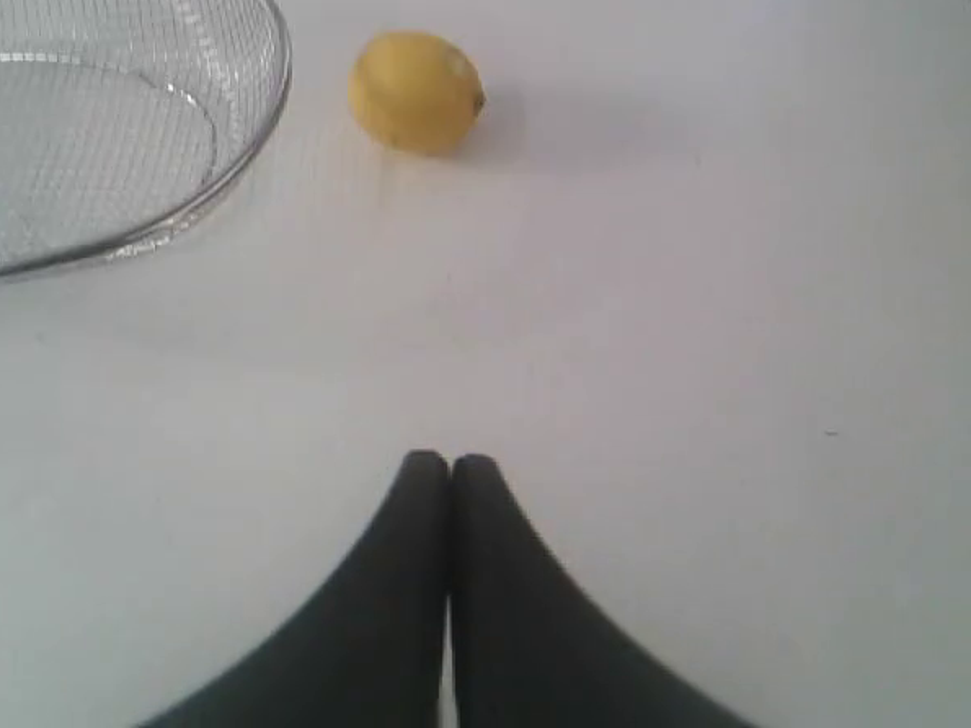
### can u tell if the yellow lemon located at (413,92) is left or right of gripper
left

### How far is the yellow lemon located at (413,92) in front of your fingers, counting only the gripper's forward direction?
28.8 centimetres

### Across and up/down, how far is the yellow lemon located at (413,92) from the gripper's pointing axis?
left: 1.3 centimetres and up: 3.2 centimetres

